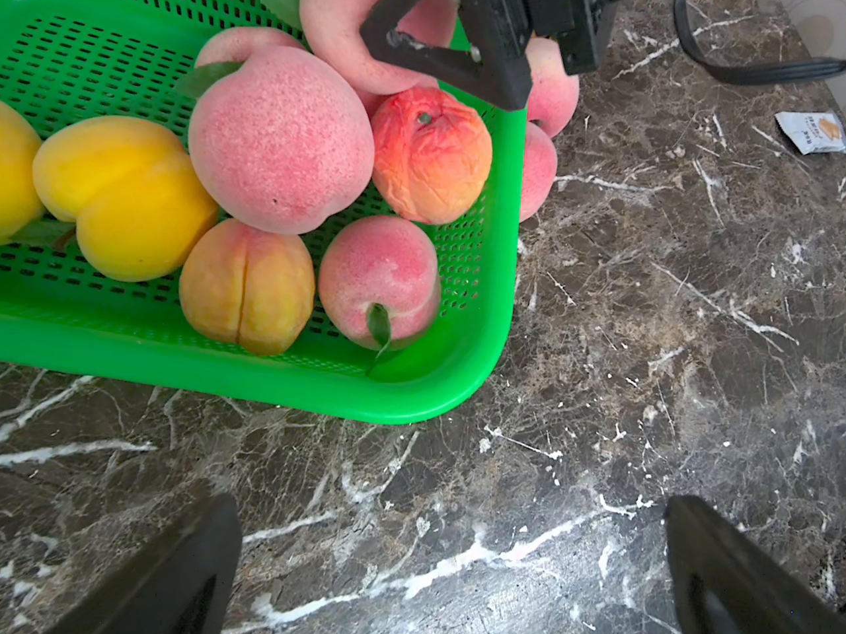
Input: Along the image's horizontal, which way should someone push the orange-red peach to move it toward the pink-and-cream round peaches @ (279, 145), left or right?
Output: left
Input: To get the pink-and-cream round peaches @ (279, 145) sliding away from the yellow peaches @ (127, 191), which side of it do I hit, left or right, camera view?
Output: left
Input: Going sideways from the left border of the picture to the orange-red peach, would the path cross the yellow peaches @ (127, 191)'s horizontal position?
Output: yes
